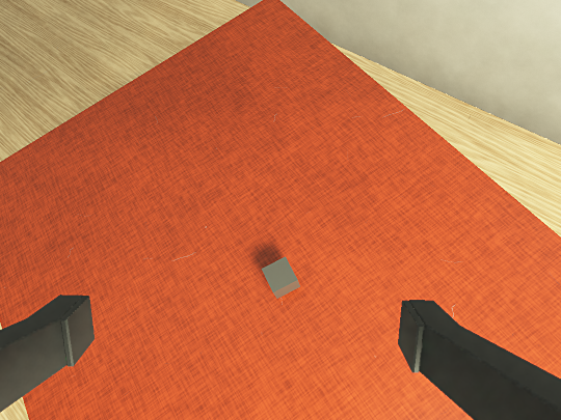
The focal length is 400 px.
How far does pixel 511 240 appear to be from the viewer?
0.34 m

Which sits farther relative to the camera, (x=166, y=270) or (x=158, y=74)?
(x=158, y=74)

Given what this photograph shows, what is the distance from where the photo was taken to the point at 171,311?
13.76 inches

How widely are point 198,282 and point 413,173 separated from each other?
0.729ft

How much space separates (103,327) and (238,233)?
0.484 feet

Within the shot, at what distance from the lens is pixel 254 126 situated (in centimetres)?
42.3

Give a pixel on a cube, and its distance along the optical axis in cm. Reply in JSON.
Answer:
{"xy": [281, 277], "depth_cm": 32.5}

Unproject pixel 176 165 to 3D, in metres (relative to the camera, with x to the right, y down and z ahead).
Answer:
(-0.111, -0.047, 0.416)

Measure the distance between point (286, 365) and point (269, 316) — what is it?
0.04 metres

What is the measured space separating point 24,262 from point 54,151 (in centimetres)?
13.4

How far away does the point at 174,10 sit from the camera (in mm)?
527

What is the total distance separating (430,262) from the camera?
336 millimetres

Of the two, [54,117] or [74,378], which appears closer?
[74,378]

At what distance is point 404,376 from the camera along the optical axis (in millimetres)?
303

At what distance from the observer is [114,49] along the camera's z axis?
0.51 m

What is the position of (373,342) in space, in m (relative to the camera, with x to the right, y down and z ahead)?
(0.073, 0.105, 0.316)

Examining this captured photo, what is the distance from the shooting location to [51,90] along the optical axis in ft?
1.63
